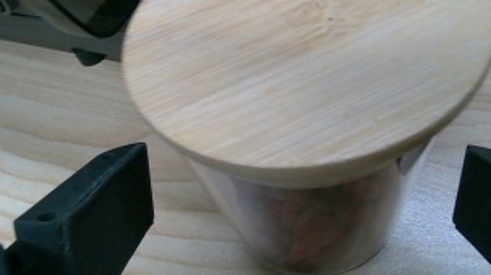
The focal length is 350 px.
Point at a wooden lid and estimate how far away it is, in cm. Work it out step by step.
Position in the image: (308, 44)
Edges: (123, 63), (488, 63)
Span in the image = 488 − 123 = 365 px
Actual span ≈ 6.1 cm
Distance from the camera = focal length × actual span ÷ span in the image = 350 × 6.1 ÷ 365 = 5.8 cm
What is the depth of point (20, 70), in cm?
20.5
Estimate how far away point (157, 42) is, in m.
0.066
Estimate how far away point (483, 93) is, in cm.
14.9
